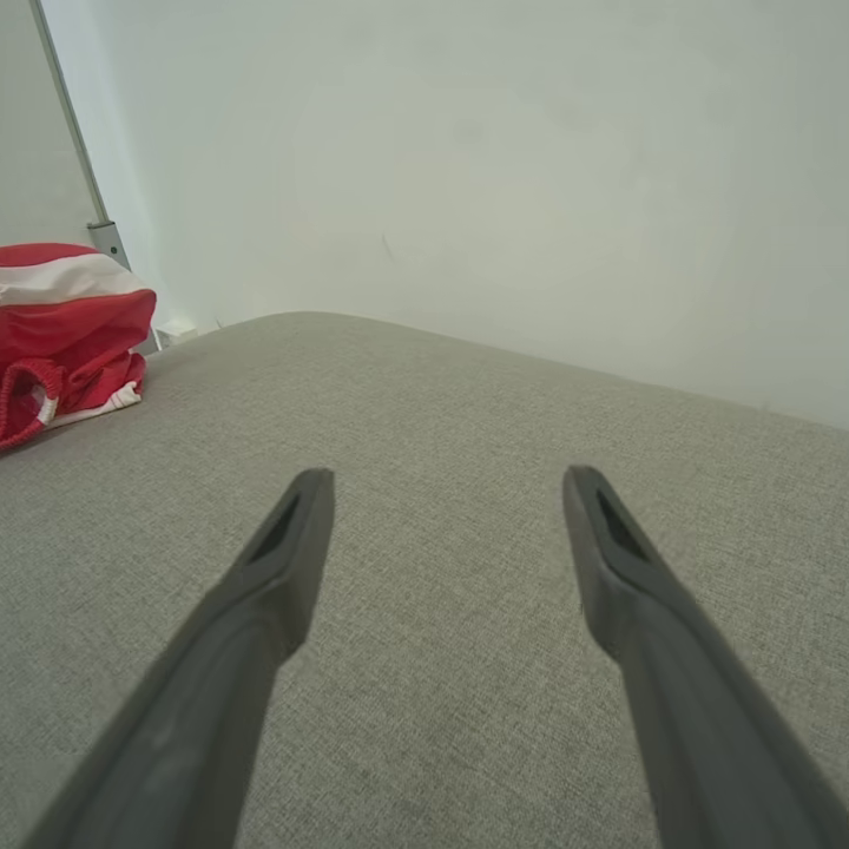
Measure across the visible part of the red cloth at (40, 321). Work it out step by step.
Actual size ≈ 12.3 cm
Edge pixels: (26, 439), (50, 245)
Apparent size = √((50 - 26)² + (439 - 245)²) = 195 px
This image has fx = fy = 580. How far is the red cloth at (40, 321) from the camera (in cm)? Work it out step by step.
Depth = focal length × actual size / apparent size = 580 × 12.3 / 195 = 36.6 cm
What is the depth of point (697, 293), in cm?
48.2
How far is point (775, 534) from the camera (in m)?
0.235
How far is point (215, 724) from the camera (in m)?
0.063
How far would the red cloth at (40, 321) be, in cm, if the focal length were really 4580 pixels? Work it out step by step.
Depth = focal length × actual size / apparent size = 4580 × 12.3 / 195 = 288.9 cm
